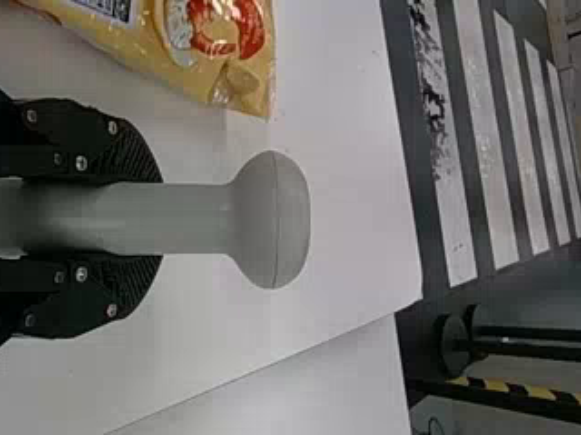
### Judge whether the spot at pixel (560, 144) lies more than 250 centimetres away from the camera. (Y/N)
Y

